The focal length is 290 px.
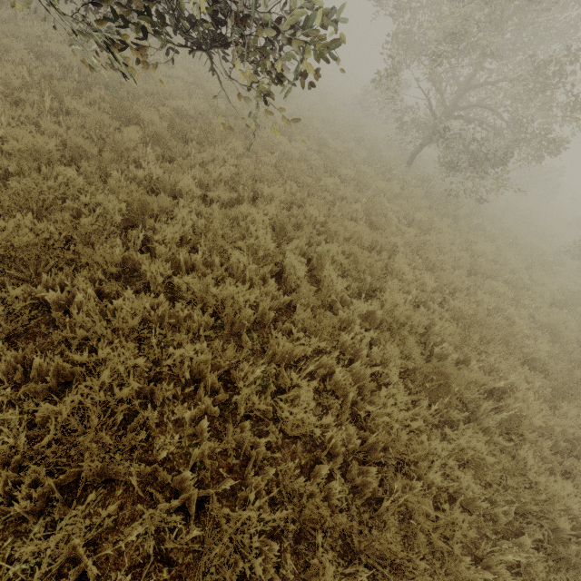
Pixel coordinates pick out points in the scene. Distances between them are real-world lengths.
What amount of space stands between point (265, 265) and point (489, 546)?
4.47 metres

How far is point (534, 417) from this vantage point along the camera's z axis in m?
4.13

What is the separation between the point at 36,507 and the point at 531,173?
29.2 m

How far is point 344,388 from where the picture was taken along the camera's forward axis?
371cm

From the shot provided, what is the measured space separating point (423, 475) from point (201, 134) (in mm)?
8277

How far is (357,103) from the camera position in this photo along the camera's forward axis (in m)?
22.3

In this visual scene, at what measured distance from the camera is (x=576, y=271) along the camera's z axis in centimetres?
1149

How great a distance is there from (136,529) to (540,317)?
28.6 feet

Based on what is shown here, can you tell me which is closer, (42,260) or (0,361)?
(0,361)

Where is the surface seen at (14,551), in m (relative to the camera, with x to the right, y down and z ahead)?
(-1.87, 1.77, 1.97)

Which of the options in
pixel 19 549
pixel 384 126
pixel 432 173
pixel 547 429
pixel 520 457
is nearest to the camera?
pixel 19 549

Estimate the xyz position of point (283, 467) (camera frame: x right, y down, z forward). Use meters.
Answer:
(-0.07, 1.77, 2.90)

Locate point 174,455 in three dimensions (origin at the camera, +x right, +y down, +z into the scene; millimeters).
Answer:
(-1070, 1523, 2686)

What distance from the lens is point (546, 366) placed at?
5.48 metres

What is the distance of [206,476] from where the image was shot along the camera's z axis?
2.66 metres

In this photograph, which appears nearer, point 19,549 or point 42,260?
point 19,549

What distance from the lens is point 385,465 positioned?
336 centimetres

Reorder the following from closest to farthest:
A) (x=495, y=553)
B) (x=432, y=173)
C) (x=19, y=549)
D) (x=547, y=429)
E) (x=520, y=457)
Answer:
(x=19, y=549) < (x=495, y=553) < (x=520, y=457) < (x=547, y=429) < (x=432, y=173)

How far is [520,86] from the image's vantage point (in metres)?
9.45

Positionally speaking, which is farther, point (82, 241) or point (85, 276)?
point (82, 241)

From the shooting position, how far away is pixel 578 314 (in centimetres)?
852

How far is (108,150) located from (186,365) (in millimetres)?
4503

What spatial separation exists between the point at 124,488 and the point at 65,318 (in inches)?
67.4
